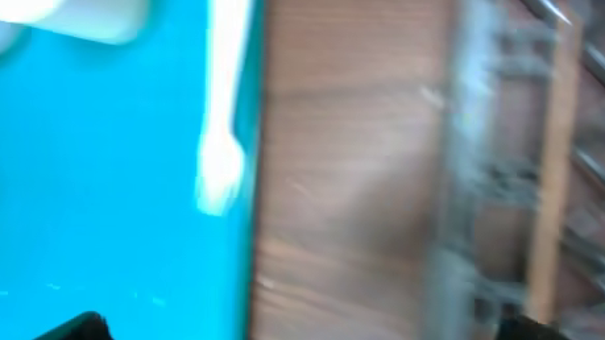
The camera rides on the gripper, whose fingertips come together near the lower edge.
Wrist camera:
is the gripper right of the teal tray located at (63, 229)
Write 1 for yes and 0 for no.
1
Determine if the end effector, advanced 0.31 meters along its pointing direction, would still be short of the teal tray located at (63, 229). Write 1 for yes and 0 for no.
0
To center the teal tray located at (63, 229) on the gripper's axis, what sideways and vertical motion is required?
left 0.186 meters and down 0.101 meters
